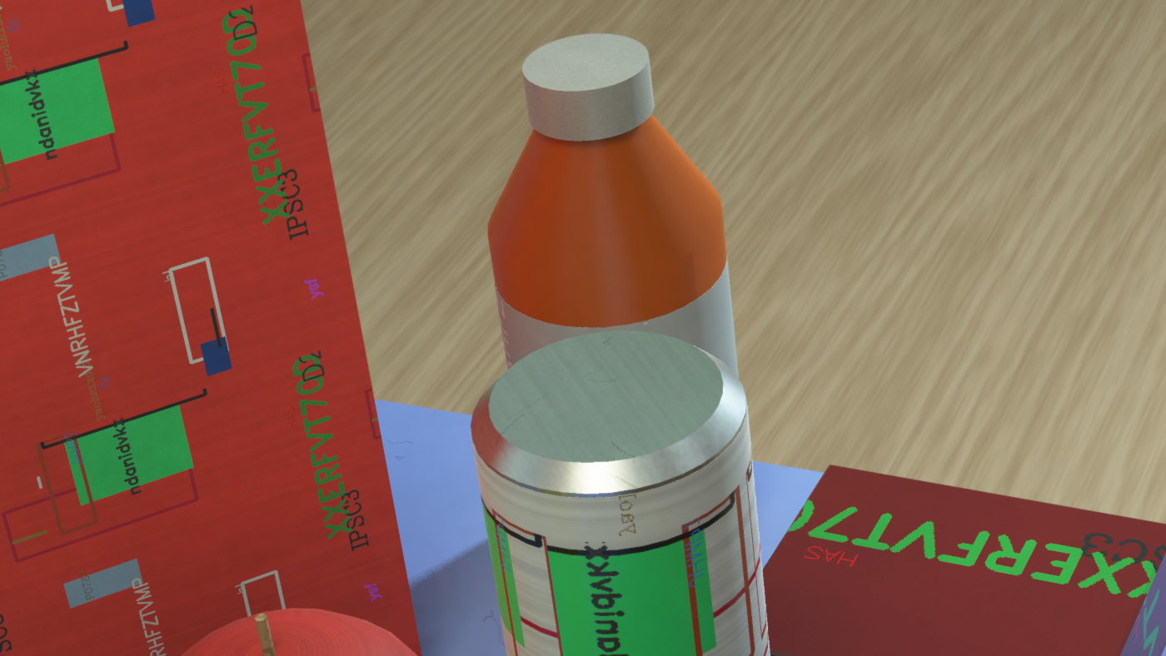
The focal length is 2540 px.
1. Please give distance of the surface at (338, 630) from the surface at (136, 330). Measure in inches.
~3.1 inches
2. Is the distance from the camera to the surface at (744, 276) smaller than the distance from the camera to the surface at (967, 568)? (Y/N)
N
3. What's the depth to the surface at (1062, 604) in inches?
Looks like 22.7 inches.
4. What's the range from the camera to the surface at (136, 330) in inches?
The depth is 21.4 inches.
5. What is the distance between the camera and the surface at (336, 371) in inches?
Its depth is about 22.4 inches.
